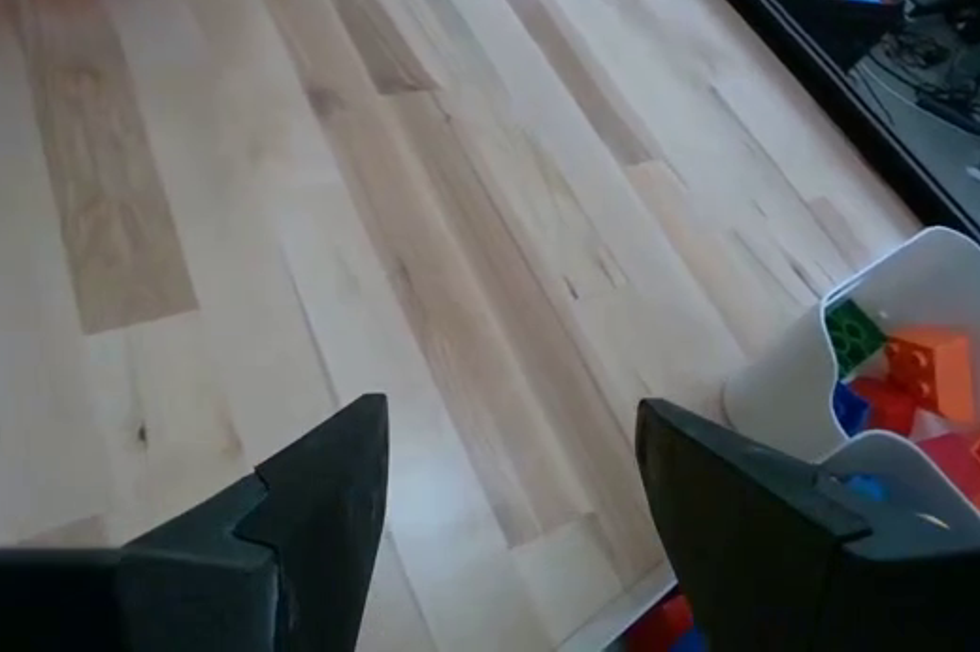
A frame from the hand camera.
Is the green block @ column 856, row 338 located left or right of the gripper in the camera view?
Right
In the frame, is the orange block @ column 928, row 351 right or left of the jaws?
Right
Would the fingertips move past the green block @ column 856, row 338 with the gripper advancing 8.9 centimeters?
No
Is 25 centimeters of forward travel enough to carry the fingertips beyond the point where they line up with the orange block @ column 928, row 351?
Yes
